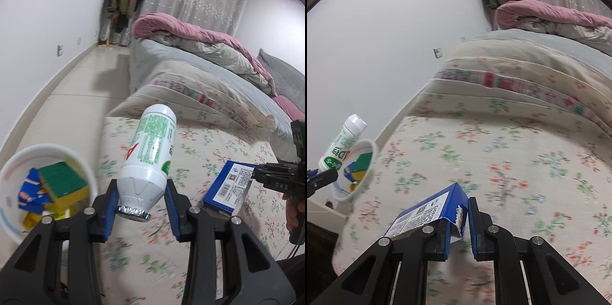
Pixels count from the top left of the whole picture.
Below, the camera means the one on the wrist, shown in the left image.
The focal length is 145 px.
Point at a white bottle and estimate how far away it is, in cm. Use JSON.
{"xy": [150, 159], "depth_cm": 10.6}
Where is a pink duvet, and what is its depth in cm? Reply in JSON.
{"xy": [194, 37], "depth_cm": 77.4}
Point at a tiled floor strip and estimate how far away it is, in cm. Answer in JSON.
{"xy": [65, 93], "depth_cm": 85.1}
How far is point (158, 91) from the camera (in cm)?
28.0
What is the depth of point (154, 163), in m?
0.106
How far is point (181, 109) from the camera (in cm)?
30.2
